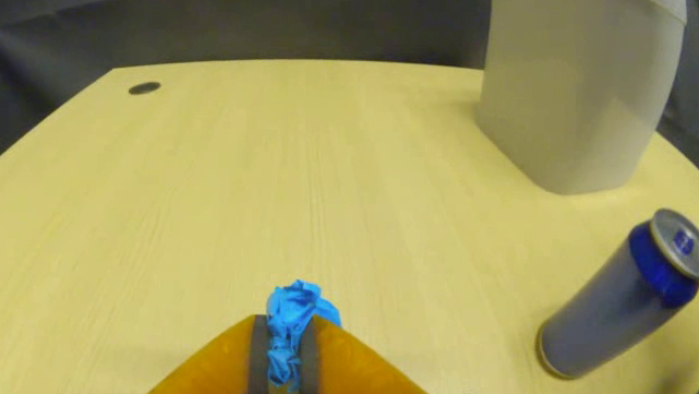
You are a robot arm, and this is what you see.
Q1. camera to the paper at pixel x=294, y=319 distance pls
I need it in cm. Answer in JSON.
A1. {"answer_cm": 13.4}

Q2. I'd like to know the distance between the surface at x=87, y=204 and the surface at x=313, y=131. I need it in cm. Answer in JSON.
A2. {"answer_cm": 27.1}

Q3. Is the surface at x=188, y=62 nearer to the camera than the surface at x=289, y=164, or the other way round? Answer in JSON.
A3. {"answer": "surface at x=289, y=164"}

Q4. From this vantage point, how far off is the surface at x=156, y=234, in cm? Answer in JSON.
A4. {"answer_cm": 25.1}

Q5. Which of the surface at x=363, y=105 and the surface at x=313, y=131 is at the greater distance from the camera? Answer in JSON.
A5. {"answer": "surface at x=363, y=105"}

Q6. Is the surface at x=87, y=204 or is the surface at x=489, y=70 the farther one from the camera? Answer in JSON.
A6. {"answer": "surface at x=489, y=70"}

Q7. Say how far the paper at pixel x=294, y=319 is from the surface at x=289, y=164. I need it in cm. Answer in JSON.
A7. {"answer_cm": 23.9}

